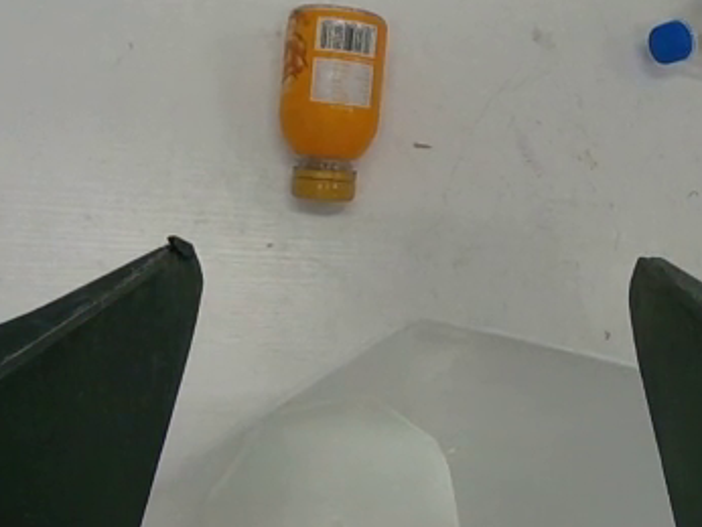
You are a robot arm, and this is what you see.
Operator: After giving the photo a quarter turn to the right, is the gripper below or above the orange bottle at column 331, row 90?
Robot: below
Operator: Could the gripper sweep through the whole left half of the photo and hit the part of the bin at column 544, row 495?
Robot: no
Operator: Would the orange bottle at column 331, row 90 survive a crop that discards everything to the left of the gripper?
Robot: no
